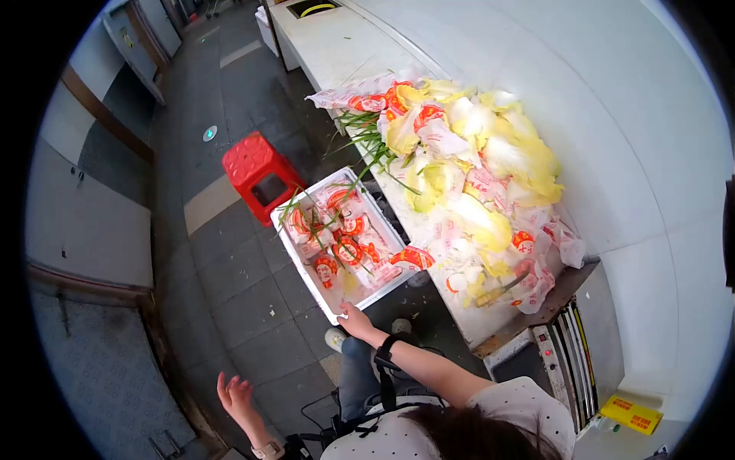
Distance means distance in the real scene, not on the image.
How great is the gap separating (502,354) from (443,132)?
533 mm

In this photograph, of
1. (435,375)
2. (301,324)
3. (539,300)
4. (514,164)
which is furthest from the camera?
(301,324)

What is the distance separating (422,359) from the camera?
0.392 meters

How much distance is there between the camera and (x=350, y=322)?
530 mm

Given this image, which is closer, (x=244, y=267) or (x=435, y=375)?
(x=435, y=375)

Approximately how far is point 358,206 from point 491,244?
2.382 feet

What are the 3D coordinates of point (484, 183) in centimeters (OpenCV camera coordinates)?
(26.2, -13.6, 57.1)

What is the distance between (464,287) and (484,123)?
1.409ft

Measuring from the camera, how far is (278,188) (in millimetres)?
1348

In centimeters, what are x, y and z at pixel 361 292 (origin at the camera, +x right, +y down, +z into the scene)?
(-12.3, 29.8, 120.0)

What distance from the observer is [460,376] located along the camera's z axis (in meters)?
0.333

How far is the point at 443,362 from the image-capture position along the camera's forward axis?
1.200 ft

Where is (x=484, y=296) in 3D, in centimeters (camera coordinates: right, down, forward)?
(26.3, 16.3, 57.0)

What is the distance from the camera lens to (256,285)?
1326 millimetres

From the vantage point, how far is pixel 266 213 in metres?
1.263

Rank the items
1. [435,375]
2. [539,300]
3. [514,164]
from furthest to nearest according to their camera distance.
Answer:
1. [539,300]
2. [514,164]
3. [435,375]

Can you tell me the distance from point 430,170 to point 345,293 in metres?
0.851

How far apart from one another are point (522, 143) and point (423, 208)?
1.050 feet

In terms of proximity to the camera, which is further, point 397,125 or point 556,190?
point 397,125

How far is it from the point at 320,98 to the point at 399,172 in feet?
1.184

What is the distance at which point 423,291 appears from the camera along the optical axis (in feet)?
4.496

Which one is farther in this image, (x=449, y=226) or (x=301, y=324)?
(x=301, y=324)

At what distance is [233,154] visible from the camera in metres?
1.026
